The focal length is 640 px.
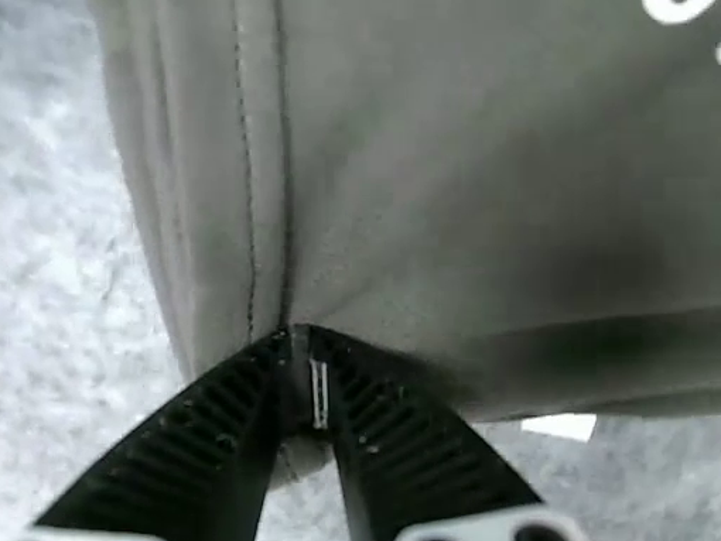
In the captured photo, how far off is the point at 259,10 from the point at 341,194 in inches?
1.27

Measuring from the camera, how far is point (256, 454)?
10.4cm

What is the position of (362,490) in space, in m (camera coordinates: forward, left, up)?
(0.087, 0.000, -0.029)

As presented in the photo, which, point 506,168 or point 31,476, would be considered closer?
point 506,168

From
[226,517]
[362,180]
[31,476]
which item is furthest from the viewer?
[31,476]

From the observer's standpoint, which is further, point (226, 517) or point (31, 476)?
point (31, 476)

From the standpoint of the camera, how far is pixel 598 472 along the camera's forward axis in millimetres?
141

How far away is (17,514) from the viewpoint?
0.136m

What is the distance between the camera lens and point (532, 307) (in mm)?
123

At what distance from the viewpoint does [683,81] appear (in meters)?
0.105

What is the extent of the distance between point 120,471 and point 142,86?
57 mm

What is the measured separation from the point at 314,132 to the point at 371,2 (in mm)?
22

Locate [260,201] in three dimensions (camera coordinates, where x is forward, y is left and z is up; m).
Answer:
(0.106, 0.017, 0.012)

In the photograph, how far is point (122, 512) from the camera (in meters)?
0.081

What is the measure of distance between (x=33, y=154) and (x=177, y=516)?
63mm

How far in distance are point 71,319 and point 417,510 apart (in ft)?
0.239

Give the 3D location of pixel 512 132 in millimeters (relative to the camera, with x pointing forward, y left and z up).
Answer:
(106, -25, 23)

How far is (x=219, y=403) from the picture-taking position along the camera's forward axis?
103 mm

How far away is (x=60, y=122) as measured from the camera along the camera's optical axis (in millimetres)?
102

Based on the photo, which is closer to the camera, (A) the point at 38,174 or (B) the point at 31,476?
(A) the point at 38,174

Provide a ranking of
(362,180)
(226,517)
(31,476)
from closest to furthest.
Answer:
(226,517)
(362,180)
(31,476)

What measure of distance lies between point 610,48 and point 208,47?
62 mm

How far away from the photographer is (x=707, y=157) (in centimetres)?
11.1
